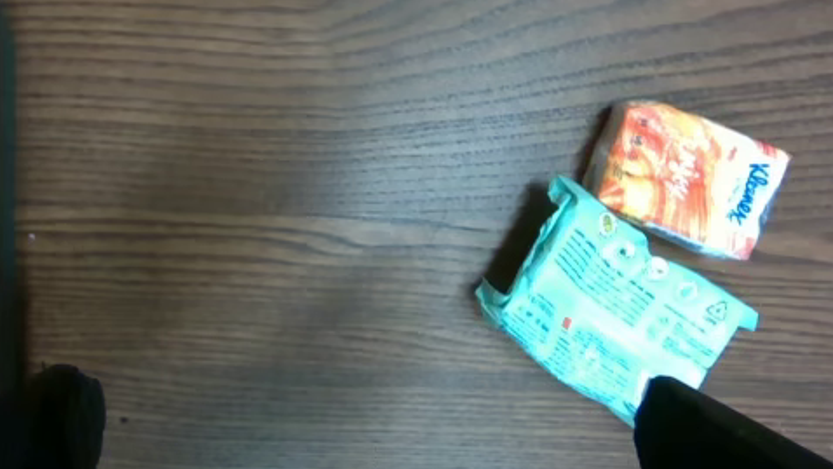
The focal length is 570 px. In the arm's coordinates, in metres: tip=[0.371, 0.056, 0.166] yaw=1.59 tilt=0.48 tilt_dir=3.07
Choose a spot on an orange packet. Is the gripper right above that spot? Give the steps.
Orange packet: pixel (685, 175)
Where the gripper would land: (344, 278)
Offset right in the image ≈ 0.150 m
Offset up in the image ≈ 0.049 m
Image right, in the arm's axes = (cos(yaw), sin(yaw)) = (cos(1.59), sin(1.59)) = (-0.019, 1.000)
Image up, in the arm's axes = (-sin(yaw), cos(yaw)) = (-1.000, -0.019)
Move = offset right × image right + offset up × image up = 0.150 × (-0.019, 1.000) + 0.049 × (-1.000, -0.019) = (-0.052, 0.149) m
New position = tip + move = (0.371, 0.056) + (-0.052, 0.149) = (0.319, 0.205) m
Length of the move = √((-0.052)² + 0.149²) = 0.158 m
Lined up (within 0.02 m)? 0.158 ≥ 0.02, so no
